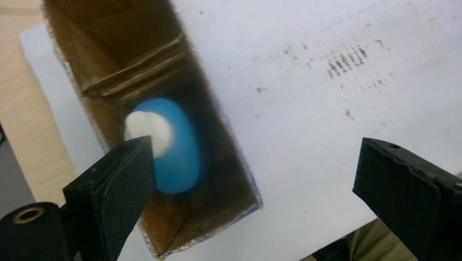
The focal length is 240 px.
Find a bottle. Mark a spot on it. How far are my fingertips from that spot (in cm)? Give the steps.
Where the fingertips would meet: pixel (251, 146), depth ~ 11.4 cm
Bottle: pixel (175, 147), depth ~ 18.1 cm
Ahead = object depth - fingertip depth = 18.1 - 11.4 = 6.7 cm
Right of the fingertips ~ -5.2 cm
Down from the fingertips ~ 0.5 cm
Total distance = sqrt(ahead**2 + right**2 + down**2) = sqrt(6.7**2 + (-5.2)**2 + 0.5**2) = 8.5 cm
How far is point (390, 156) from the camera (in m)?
0.078
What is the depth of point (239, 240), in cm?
35.1
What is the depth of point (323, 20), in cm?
38.1
